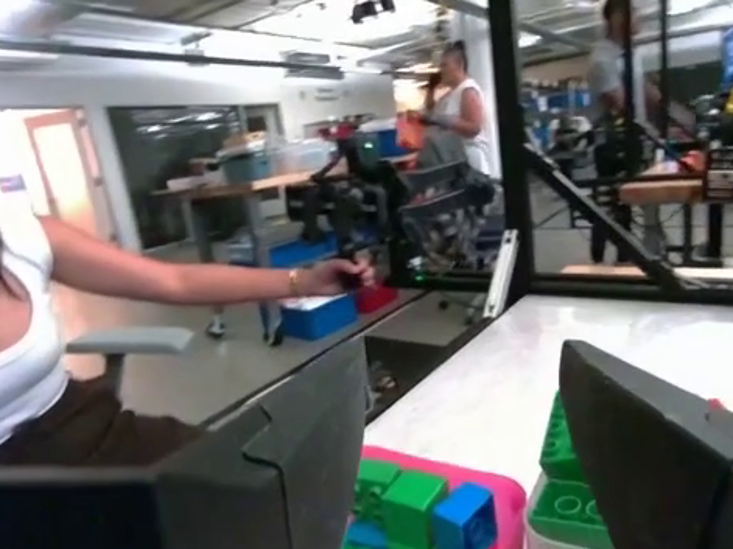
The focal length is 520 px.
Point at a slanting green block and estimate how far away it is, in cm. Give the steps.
Position in the image: (375, 473)
Edge pixels: (368, 520), (381, 461)
Size in pixels = √((381 − 368)² + (520 − 461)²) = 60 px
Physical size ≈ 3.4 cm
Distance = focal length × physical size / size in pixels = 520 × 3.4 / 60 = 29.5 cm
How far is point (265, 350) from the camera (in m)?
2.925
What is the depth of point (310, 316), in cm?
287.9
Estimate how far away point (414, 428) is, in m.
0.483
